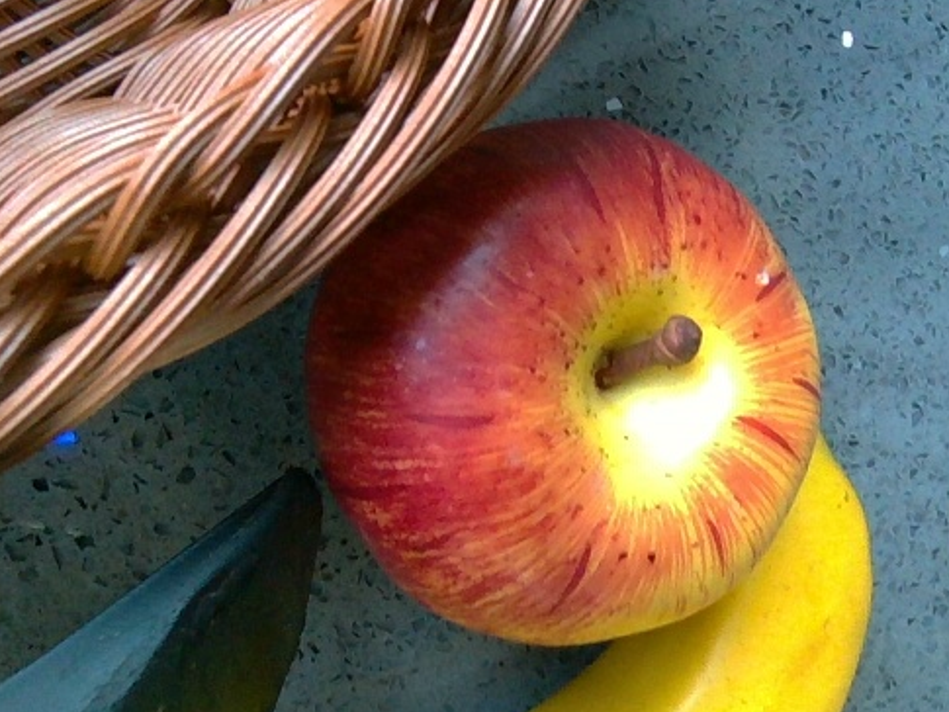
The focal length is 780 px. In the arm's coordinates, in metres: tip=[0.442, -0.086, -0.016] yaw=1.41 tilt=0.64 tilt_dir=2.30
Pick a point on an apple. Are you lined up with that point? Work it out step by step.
Apple: pixel (560, 380)
Spot straight below the gripper: (626, 496)
Gap right in the picture ≈ -0.014 m
Gap up in the picture ≈ 0.016 m
Picture right, in the arm's axes = (cos(yaw), sin(yaw)) = (cos(1.41), sin(1.41)) = (0.160, 0.987)
Picture up, in the arm's axes = (-sin(yaw), cos(yaw)) = (-0.987, 0.160)
Move = gap right × picture right + gap up × picture up = -0.014 × (0.160, 0.987) + 0.016 × (-0.987, 0.160) = (-0.018, -0.011) m
Target = tip + move = (0.442, -0.086) + (-0.018, -0.011) = (0.424, -0.097) m
Length of the move = √((-0.018)² + (-0.011)²) = 0.021 m
Lined up (within 0.02 m)? 0.021 ≥ 0.02, so no
